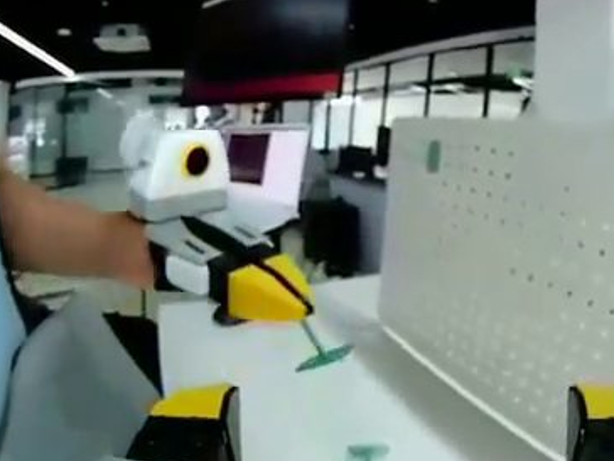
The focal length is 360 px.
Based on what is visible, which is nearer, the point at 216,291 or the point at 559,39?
the point at 216,291

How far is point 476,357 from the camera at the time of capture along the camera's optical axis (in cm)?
40.1

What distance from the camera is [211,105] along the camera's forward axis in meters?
0.981

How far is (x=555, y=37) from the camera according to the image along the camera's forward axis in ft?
6.606

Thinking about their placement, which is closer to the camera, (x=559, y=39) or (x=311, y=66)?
(x=311, y=66)

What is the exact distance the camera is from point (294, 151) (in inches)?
38.12

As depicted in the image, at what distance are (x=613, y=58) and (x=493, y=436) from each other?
2717 mm

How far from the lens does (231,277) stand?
0.676 feet

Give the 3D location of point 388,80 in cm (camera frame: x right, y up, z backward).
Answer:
(115.3, 229.1, -499.9)

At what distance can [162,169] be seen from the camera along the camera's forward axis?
23.5cm

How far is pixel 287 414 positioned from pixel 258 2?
947 millimetres

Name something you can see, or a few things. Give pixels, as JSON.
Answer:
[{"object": "green hook", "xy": [321, 355]}]

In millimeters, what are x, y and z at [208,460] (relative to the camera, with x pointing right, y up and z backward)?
(-28, -55, -73)

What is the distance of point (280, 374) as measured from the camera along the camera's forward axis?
495 mm

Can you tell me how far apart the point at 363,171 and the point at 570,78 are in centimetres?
191.6

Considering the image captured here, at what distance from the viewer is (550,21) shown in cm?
202.1

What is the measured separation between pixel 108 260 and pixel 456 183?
0.400m
